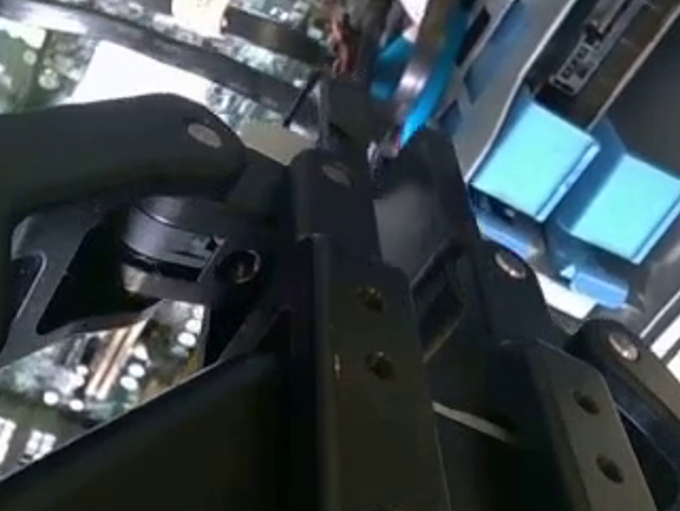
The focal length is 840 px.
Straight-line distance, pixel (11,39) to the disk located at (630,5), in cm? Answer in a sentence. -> That's roughly 24.1 centimetres.
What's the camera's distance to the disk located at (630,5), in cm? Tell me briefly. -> Depth: 19.0 centimetres.
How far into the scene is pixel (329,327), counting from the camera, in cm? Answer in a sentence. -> The camera is 8.4 centimetres from pixel (329,327).
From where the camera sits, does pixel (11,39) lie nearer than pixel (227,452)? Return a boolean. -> False
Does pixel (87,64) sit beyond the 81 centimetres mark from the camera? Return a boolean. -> False
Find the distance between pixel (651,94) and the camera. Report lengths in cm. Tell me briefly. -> Around 27.4 centimetres.
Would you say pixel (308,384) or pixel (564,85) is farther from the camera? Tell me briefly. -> Pixel (564,85), by depth.
